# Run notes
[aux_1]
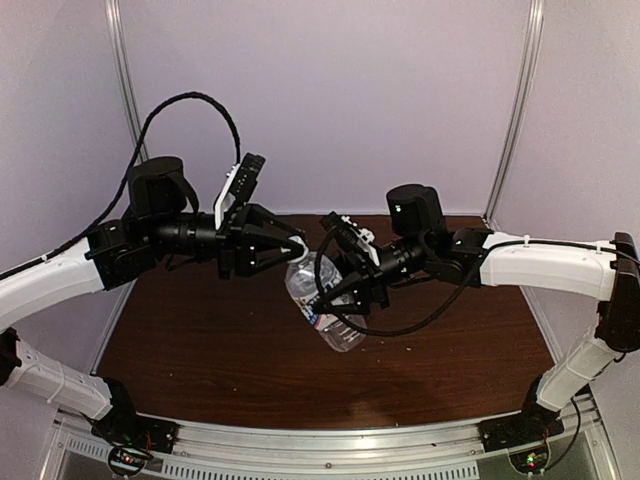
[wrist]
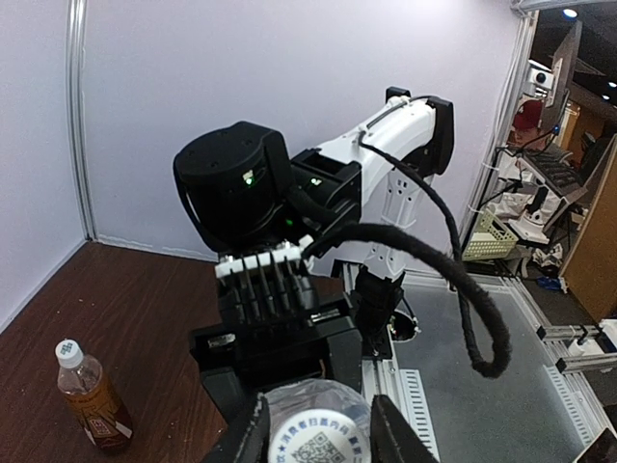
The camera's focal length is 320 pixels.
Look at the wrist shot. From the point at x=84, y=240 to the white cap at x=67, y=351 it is 65 cm.
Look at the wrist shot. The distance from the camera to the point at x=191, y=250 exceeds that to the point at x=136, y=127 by 16 cm.
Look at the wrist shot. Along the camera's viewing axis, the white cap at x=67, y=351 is 27 cm out.
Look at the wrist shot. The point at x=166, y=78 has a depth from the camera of 61 cm.
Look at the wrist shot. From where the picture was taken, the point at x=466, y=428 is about 45 cm away.
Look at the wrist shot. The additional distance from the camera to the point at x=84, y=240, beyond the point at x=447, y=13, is 24 cm.
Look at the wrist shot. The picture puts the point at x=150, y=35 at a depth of 55 cm.
